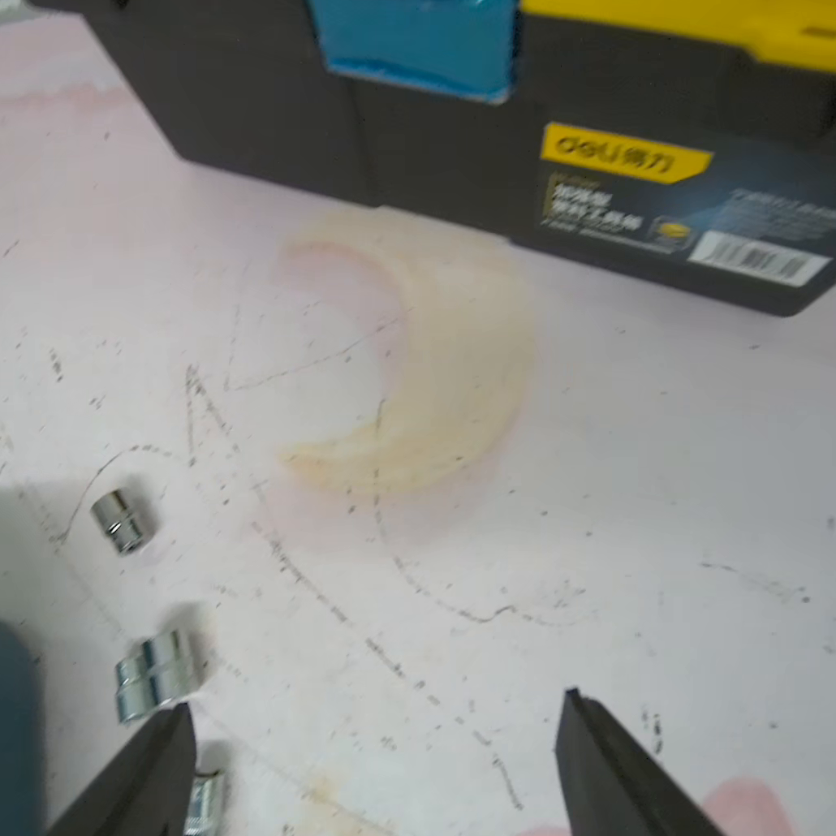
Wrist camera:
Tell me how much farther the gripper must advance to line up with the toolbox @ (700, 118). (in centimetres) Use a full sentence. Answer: The fingertips would come level with the toolbox @ (700, 118) after a forward move of 12.4 cm.
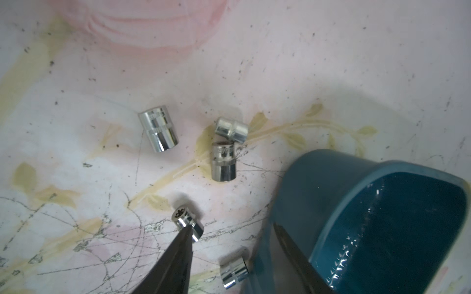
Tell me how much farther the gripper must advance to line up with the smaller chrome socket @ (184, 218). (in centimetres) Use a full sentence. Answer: The fingertips would come level with the smaller chrome socket @ (184, 218) after a forward move of 2.8 cm.
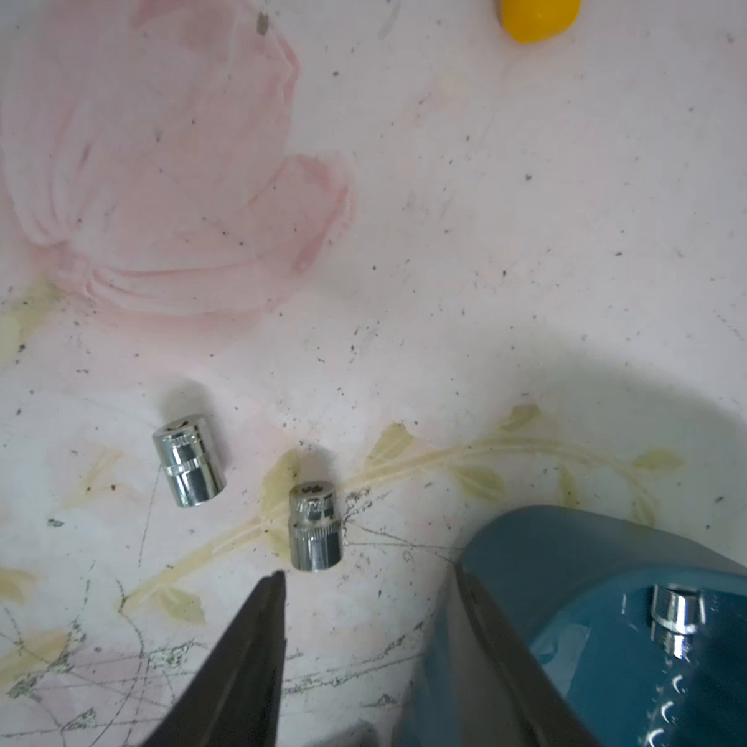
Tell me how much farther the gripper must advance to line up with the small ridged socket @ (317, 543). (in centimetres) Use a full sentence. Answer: The fingertips would come level with the small ridged socket @ (317, 543) after a forward move of 4.5 cm.
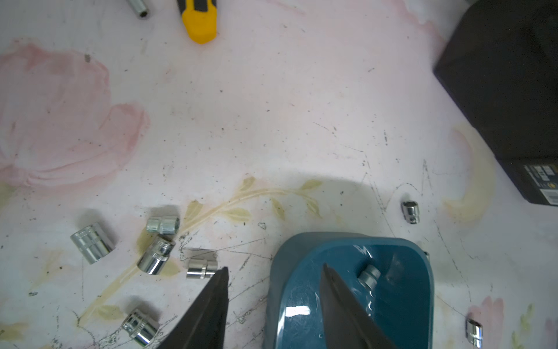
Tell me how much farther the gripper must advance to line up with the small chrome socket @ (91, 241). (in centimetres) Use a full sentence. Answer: The fingertips would come level with the small chrome socket @ (91, 241) after a forward move of 4.8 cm.
